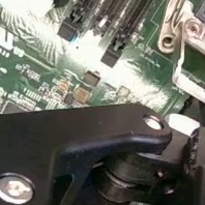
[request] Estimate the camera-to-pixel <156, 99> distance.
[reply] about 20.1 centimetres
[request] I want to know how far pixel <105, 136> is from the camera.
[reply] about 9.8 centimetres
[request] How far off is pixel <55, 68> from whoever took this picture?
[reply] about 20.4 centimetres
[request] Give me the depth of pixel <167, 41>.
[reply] about 18.9 centimetres
